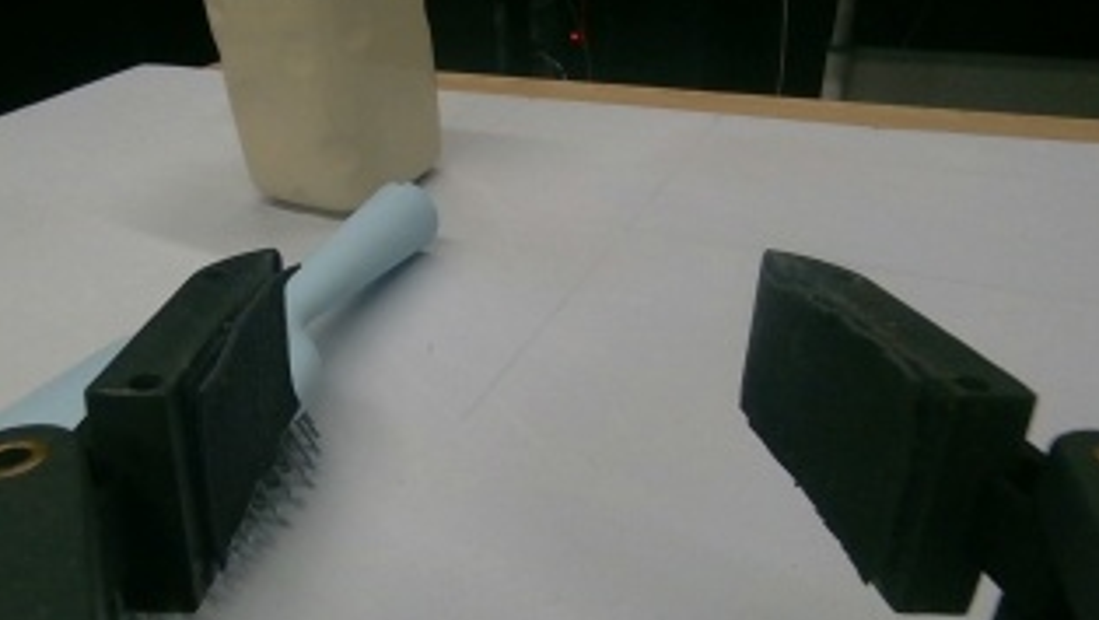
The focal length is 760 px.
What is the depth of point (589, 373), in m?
0.24
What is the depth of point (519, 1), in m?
1.88
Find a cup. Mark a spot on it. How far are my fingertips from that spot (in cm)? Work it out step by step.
Where the fingertips would meet: pixel (517, 327), depth ~ 11.2 cm
Cup: pixel (316, 15), depth ~ 31.1 cm
Forward = object depth - fingertip depth = 31.1 - 11.2 = 19.9 cm
Right of the fingertips ~ -6.6 cm
Down from the fingertips ~ -11.6 cm
Straight-line distance = sqrt(forward**2 + right**2 + down**2) = sqrt(19.9**2 + (-6.6)**2 + (-11.6)**2) = 24.0 cm
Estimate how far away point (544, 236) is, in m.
0.33
